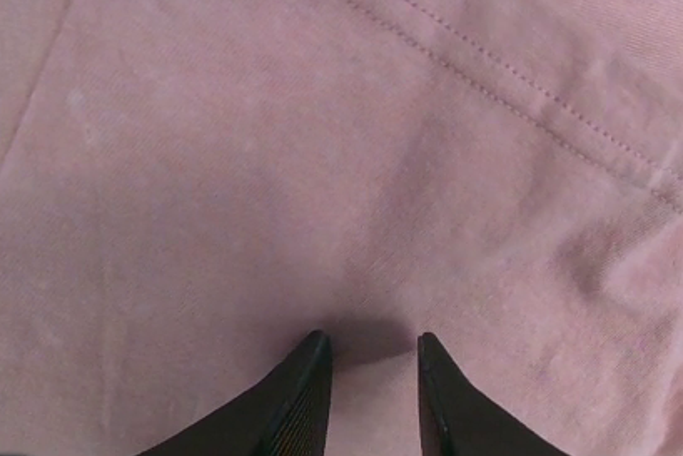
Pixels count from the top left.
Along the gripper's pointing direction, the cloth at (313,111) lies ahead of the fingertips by 26 mm.
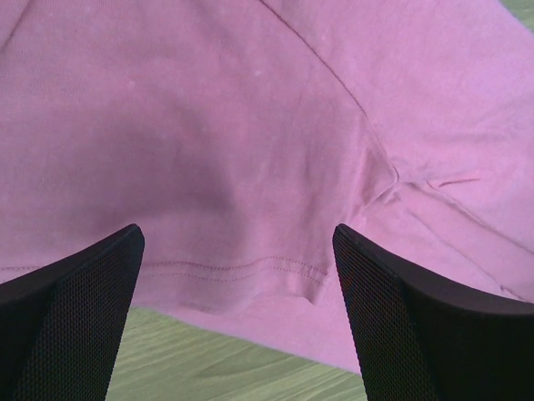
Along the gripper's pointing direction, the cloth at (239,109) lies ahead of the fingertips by 64 mm.
